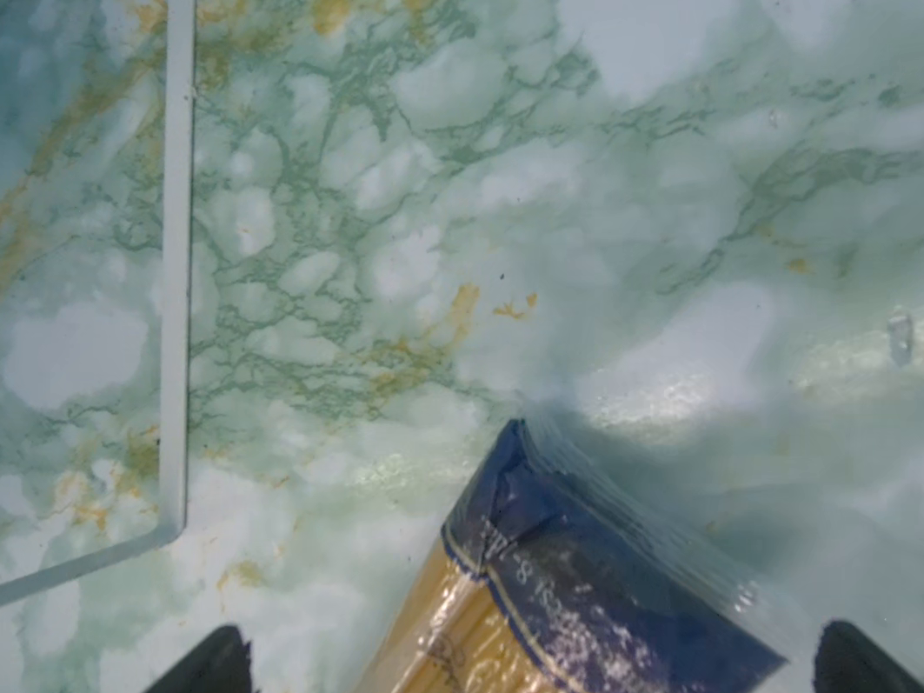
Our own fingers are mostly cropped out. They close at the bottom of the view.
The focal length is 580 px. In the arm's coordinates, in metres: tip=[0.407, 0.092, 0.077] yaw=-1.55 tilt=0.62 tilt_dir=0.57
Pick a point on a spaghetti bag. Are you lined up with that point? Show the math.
Spaghetti bag: at (561, 665)
Going straight down, the gripper lands at: (578, 577)
Offset right in the image: about -0.003 m
Offset up in the image: about -0.017 m
Image right, in the arm's axes = (cos(yaw), sin(yaw)) = (cos(-1.55), sin(-1.55)) = (0.021, -1.000)
Image up, in the arm's axes = (-sin(yaw), cos(yaw)) = (1.000, 0.021)
Move = offset right * image right + offset up * image up = -0.003 * (0.021, -1.000) + (-0.017) * (1.000, 0.021) = (-0.017, 0.003) m
Target = tip + move = (0.407, 0.092) + (-0.017, 0.003) = (0.390, 0.095) m
Length of the move = sqrt((-0.017)^2 + 0.003^2) = 0.017 m
Lined up (within 0.02 m)? 0.017 < 0.02, so yes
